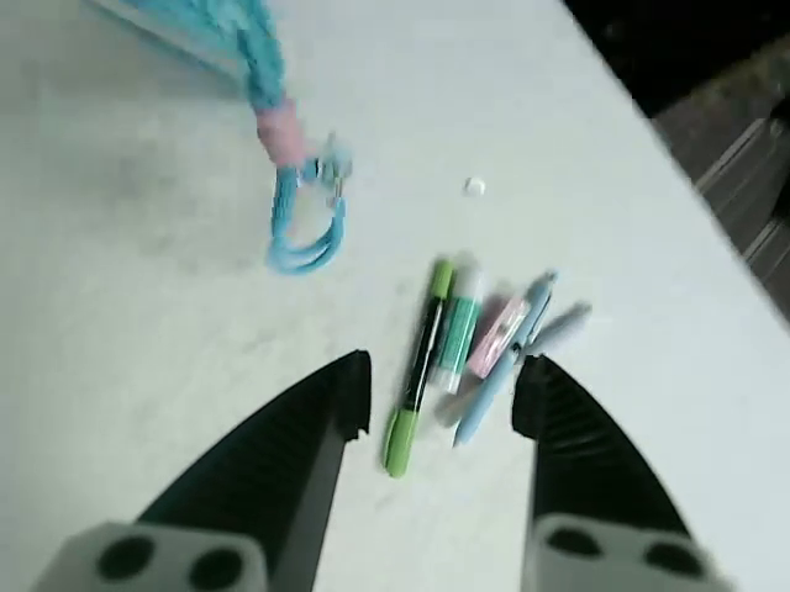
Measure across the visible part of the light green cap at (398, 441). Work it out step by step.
Physical size: about 4.0 cm
Endpoints: (391, 476), (406, 410)
Size in the image = sqrt((406 - 391)^2 + (476 - 410)^2) = 68 px
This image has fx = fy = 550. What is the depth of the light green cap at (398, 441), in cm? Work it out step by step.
Depth = focal length * physical size / size in the image = 550 * 4.0 / 68 = 32.4 cm
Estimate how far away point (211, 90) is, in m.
0.33
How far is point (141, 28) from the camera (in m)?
0.32
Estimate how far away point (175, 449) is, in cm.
29.6
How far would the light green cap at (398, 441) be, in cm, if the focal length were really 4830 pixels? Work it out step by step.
Depth = focal length * physical size / size in the image = 4830 * 4.0 / 68 = 284.1 cm
